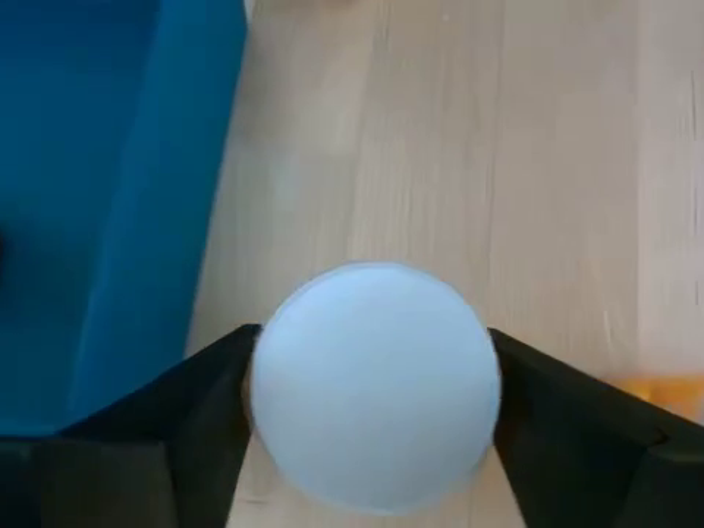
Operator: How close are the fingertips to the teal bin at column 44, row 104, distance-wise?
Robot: 16.2 centimeters
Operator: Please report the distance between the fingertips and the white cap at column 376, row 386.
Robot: 2.8 centimeters
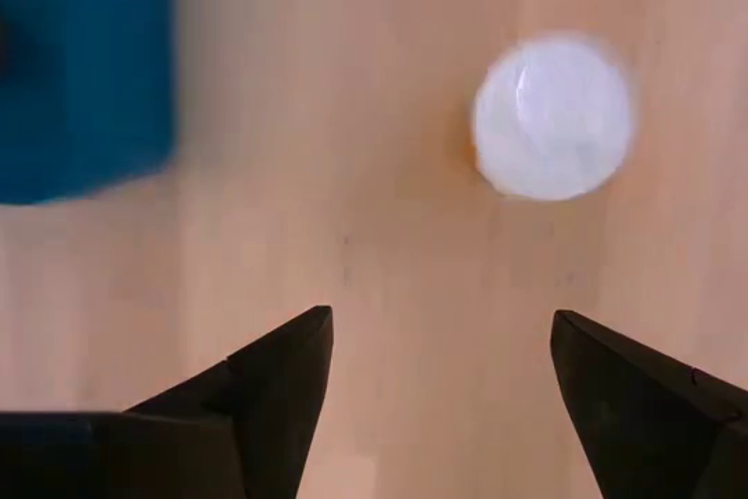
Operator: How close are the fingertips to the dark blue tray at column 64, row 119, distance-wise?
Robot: 20.1 centimeters
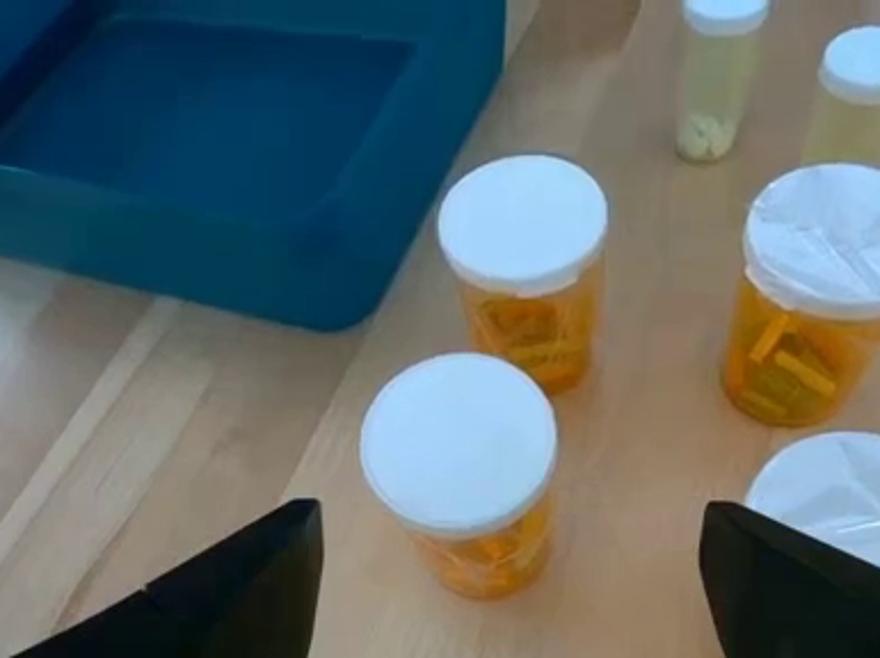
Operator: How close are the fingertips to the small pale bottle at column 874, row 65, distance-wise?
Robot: 20.1 centimeters
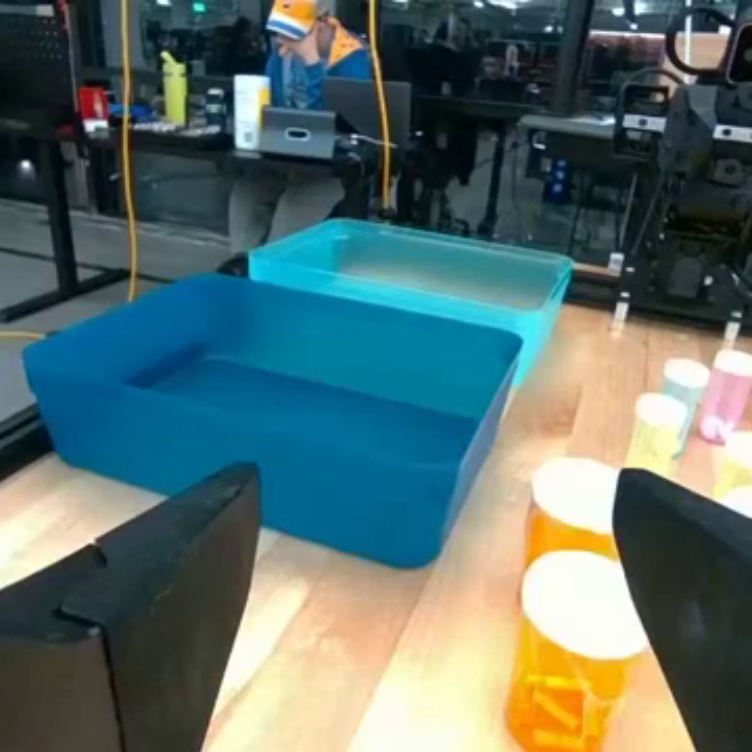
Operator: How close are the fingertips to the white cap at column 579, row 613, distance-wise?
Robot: 14.2 centimeters
